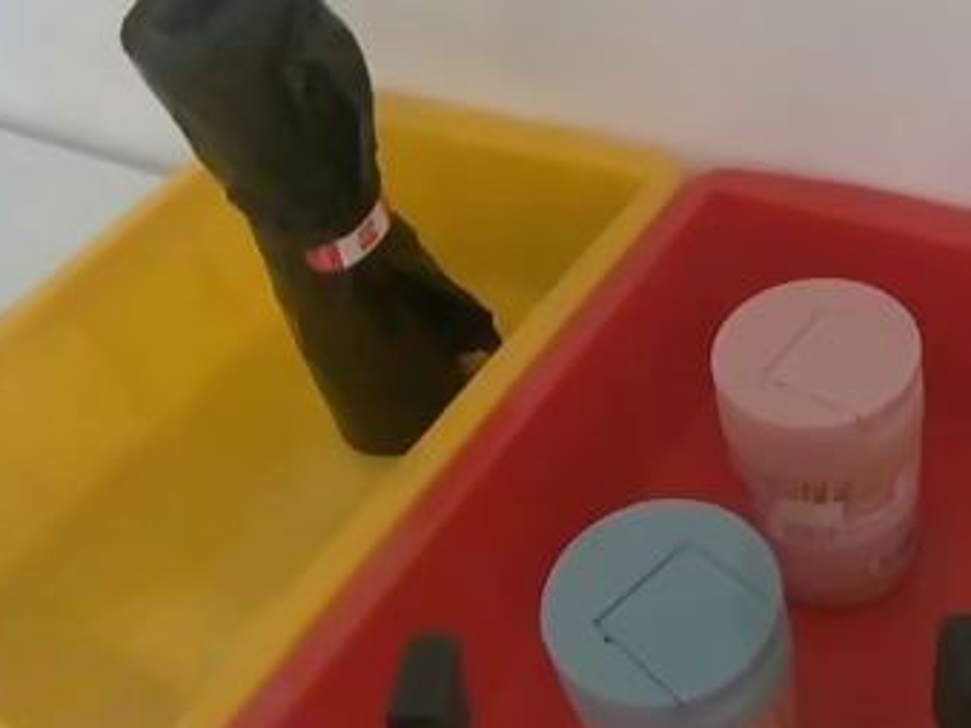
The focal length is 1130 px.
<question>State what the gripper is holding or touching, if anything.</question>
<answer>The gripper doesn't appear to be holding or touching anything.</answer>
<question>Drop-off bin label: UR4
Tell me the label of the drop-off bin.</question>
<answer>UR4</answer>
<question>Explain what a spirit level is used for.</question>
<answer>A spirit level is used to check whether a surface is perfectly horizontal or vertical.</answer>
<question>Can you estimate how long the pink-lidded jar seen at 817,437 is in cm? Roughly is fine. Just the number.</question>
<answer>9</answer>
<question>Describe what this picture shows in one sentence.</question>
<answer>A dark, folded item with a band around it stands in a yellow bin, next to a red bin holding a blue-lidded container and a pink-lidded one.</answer>
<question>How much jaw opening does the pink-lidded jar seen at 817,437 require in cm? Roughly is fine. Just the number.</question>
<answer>5</answer>
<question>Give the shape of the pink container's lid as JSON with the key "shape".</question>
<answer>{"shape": "round"}</answer>
